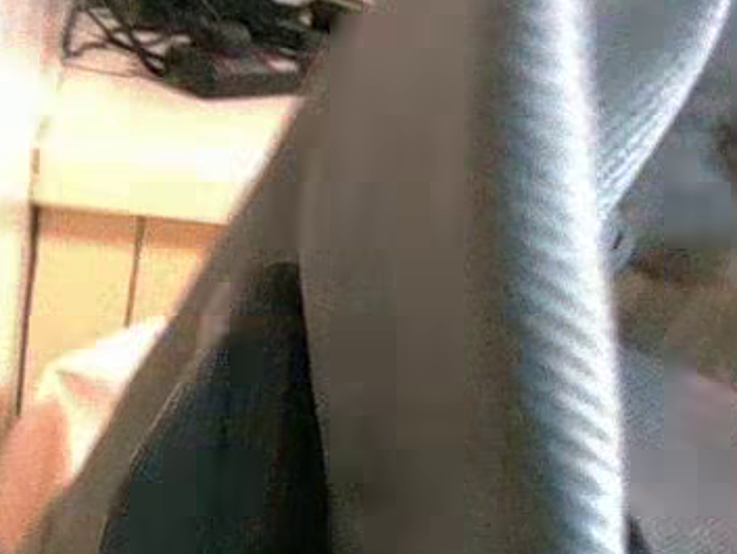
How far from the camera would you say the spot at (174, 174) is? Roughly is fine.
Roughly 19 inches from the viewpoint.

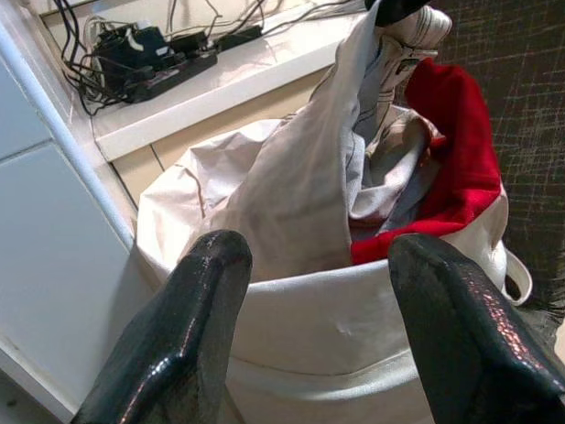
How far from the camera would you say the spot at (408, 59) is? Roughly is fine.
Roughly 11 inches from the viewpoint.

